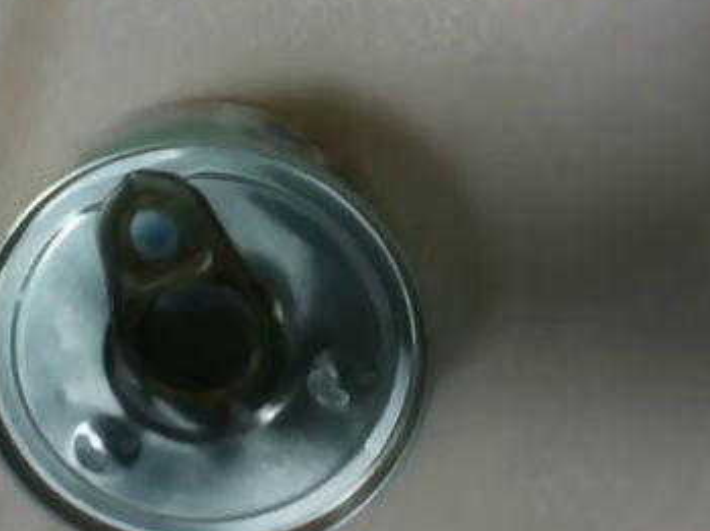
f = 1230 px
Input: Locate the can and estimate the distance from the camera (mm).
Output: (196,328), 167 mm
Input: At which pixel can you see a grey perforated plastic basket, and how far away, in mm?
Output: This image doesn't seem to have a grey perforated plastic basket in it.
